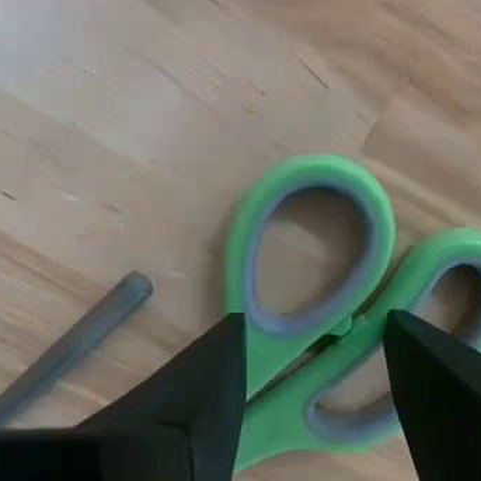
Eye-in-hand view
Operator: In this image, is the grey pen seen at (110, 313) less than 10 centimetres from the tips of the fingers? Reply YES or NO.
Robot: YES.
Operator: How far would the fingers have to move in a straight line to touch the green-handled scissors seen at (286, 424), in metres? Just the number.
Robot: 0.032
